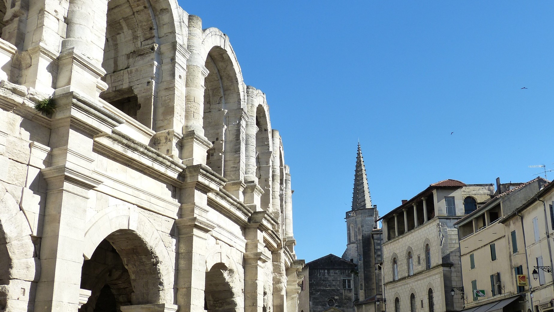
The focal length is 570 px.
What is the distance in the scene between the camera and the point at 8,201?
720cm

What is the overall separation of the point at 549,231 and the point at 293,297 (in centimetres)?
1034

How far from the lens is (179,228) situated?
35.7 ft

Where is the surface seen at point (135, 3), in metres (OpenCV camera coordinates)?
(-2.96, -3.19, 11.91)

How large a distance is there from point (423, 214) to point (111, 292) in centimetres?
2814

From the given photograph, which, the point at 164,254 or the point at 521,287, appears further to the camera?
the point at 521,287

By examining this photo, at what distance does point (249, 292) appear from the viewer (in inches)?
566

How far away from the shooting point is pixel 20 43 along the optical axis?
8492 millimetres

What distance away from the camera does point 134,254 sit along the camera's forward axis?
10047mm

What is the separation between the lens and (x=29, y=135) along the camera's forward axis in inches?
302

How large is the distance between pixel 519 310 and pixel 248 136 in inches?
665

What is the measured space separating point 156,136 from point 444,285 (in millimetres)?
26398

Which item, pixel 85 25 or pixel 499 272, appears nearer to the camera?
pixel 85 25

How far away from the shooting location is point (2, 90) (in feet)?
23.8

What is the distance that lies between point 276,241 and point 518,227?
1350cm

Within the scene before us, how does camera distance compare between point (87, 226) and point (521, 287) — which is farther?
point (521, 287)

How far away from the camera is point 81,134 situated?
26.4ft

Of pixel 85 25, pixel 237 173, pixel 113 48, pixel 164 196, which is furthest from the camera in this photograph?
pixel 237 173

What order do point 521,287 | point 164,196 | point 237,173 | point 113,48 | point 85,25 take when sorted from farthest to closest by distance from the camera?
point 521,287
point 237,173
point 113,48
point 164,196
point 85,25

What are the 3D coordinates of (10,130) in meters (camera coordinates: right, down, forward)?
(-3.48, -0.33, 7.41)

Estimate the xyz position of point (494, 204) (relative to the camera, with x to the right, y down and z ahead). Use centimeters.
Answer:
(1097, 245, 2862)

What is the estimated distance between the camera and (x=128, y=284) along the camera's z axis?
12.2 meters

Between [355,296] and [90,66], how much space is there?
53528mm
